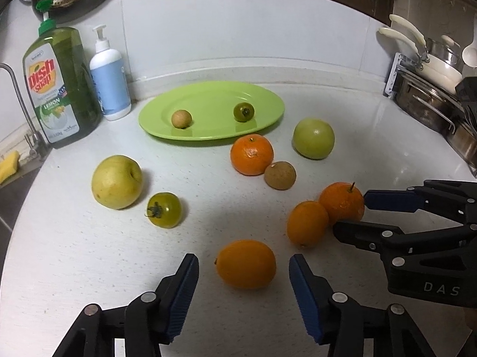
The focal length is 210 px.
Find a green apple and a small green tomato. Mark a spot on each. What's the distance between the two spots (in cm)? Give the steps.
Green apple: at (313, 138), depth ≈ 20.3 cm
Small green tomato: at (243, 111), depth ≈ 24.8 cm
Difference across the image ≈ 9.0 cm
Depth difference = 24.8 - 20.3 = 4.5 cm
Distance = sqrt(difference across the image^2 + depth difference^2) = sqrt(9.0^2 + 4.5^2) = 10.1 cm
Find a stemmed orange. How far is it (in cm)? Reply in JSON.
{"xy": [342, 202], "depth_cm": 14.4}
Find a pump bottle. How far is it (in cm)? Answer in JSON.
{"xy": [109, 78], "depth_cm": 23.7}
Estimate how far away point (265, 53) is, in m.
0.362
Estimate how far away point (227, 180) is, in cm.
20.0
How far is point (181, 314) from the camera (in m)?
0.078
